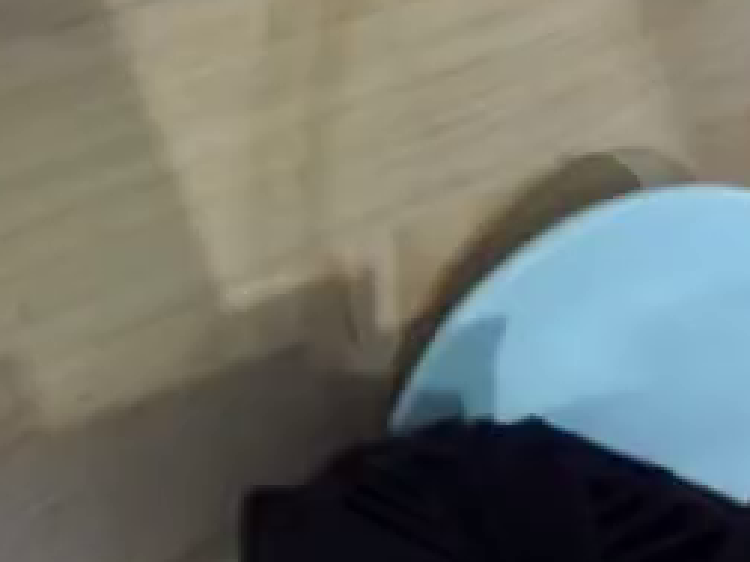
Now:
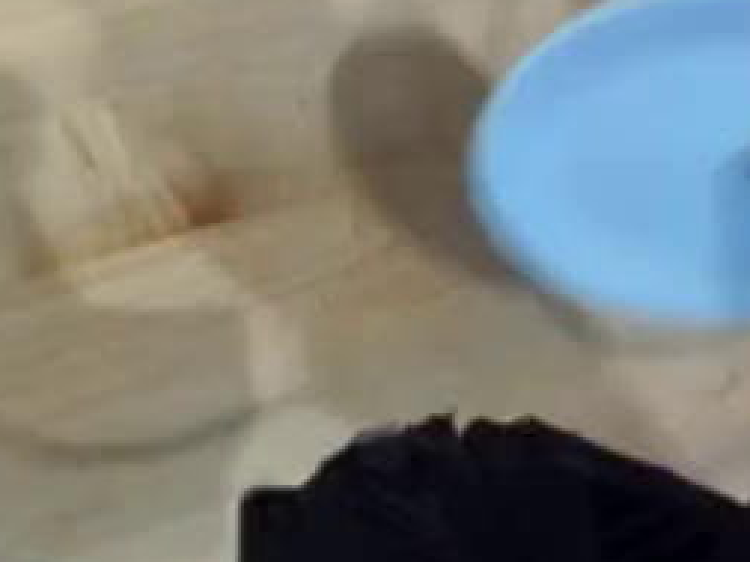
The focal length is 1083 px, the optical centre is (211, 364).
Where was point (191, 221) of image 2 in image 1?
hidden
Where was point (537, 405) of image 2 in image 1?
hidden
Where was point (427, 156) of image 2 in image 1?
hidden
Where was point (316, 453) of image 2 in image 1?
out of view
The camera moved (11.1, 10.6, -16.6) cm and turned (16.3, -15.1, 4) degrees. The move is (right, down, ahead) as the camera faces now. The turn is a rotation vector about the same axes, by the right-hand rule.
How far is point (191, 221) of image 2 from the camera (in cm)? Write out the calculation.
In image 1: hidden, so can't triangulate
Estimated depth ≈ 35.1 cm
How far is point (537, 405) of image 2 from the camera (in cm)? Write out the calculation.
In image 1: hidden, so can't triangulate
Estimated depth ≈ 41.1 cm
